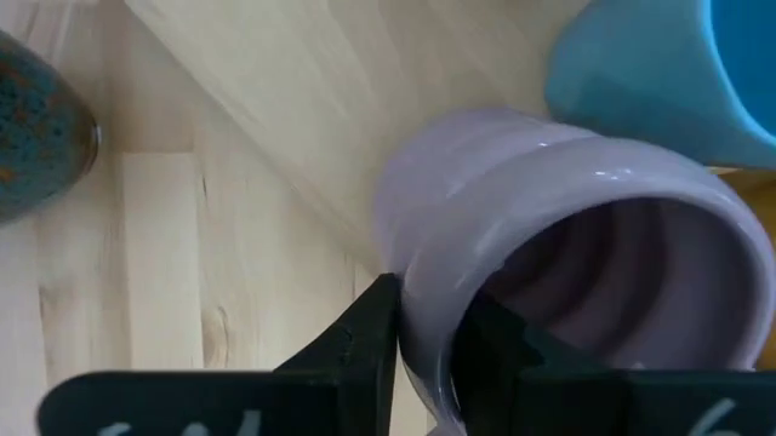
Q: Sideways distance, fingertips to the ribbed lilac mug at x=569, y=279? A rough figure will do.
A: 5 centimeters right
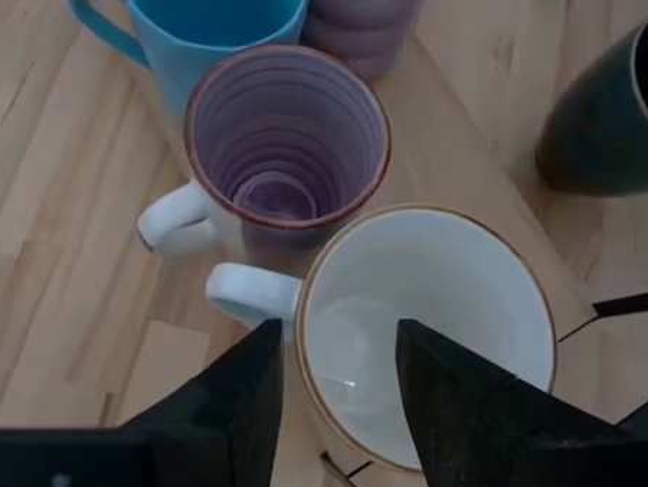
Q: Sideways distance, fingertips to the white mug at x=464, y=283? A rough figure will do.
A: 5 centimeters right
